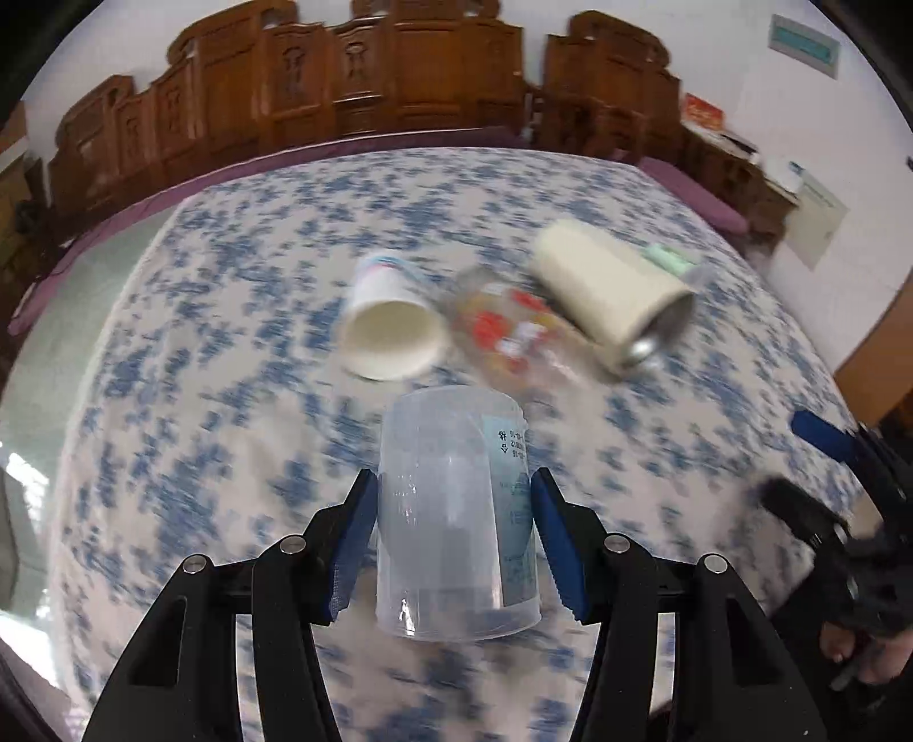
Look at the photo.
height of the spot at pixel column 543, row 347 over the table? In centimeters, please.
about 5.7cm
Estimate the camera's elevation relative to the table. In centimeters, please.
about 20.4cm
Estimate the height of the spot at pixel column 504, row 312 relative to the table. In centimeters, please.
about 5.5cm
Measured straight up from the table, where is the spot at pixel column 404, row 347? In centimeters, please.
about 2.3cm
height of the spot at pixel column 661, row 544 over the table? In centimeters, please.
about 0.0cm
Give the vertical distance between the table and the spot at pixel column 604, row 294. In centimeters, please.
about 6.2cm
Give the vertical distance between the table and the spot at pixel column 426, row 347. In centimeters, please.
about 2.3cm
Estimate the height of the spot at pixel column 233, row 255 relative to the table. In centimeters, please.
about 0.0cm
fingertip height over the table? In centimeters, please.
about 7.7cm
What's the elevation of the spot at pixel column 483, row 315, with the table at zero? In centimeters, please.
about 4.8cm
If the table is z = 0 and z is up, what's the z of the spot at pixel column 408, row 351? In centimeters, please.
about 2.0cm
